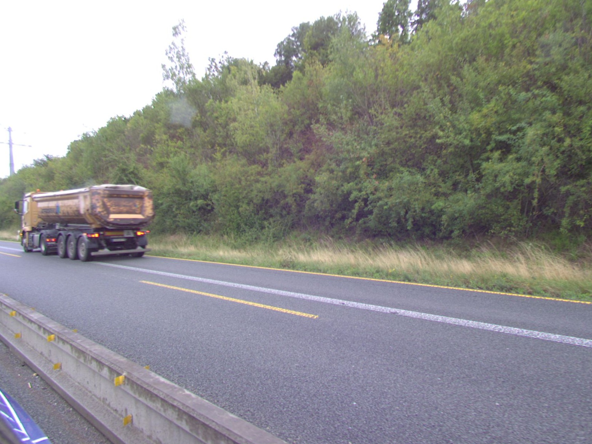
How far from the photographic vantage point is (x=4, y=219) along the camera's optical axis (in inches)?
2226

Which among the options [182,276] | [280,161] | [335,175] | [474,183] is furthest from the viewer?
[280,161]

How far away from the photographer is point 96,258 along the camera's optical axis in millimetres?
14470

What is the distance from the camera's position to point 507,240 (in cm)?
1109

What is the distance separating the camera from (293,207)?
17.2m

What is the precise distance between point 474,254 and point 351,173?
6.66 metres

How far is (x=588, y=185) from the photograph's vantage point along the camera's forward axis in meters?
10.9

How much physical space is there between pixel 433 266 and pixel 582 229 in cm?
416

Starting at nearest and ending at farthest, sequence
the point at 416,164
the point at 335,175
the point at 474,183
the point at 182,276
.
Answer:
the point at 182,276 < the point at 474,183 < the point at 335,175 < the point at 416,164

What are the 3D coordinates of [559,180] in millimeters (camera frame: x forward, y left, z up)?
(10108, -7215, 1103)

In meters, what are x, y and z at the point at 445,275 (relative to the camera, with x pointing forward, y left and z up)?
(9.03, -3.60, -1.25)

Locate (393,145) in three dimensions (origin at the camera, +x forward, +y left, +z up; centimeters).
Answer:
(1395, -363, 278)

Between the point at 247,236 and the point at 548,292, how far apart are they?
11939mm

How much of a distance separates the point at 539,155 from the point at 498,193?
296 cm

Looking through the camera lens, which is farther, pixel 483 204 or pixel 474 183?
pixel 474 183

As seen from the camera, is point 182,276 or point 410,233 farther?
point 410,233

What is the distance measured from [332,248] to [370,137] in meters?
4.57

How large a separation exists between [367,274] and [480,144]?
5340 mm

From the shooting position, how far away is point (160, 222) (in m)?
14.7

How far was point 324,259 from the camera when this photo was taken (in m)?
12.1

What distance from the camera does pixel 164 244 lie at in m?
15.6

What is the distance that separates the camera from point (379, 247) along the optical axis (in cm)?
1375

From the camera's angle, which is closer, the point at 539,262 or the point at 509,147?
the point at 539,262
